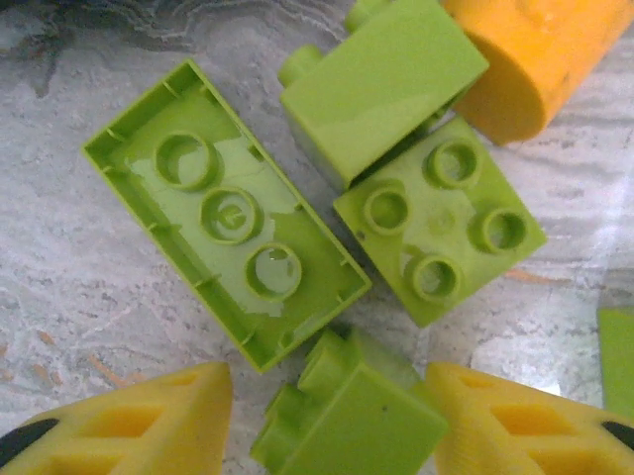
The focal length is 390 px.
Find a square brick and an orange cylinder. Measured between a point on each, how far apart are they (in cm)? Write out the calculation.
Square brick: pixel (441, 223), depth ≈ 7.6 cm
Orange cylinder: pixel (535, 59), depth ≈ 6.7 cm
Offset in the image plane ≈ 3.1 cm
Depth offset = 7.6 - 6.7 = 0.9 cm
Straight-line distance = √(offset in the image plane² + depth offset²) = √(3.1² + 0.9²) = 3.2 cm
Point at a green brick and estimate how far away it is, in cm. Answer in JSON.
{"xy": [347, 421], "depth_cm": 6.7}
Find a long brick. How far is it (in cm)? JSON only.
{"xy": [223, 213], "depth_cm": 8.7}
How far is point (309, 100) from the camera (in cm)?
6.6
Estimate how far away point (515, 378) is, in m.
0.096
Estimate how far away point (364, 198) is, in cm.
7.7
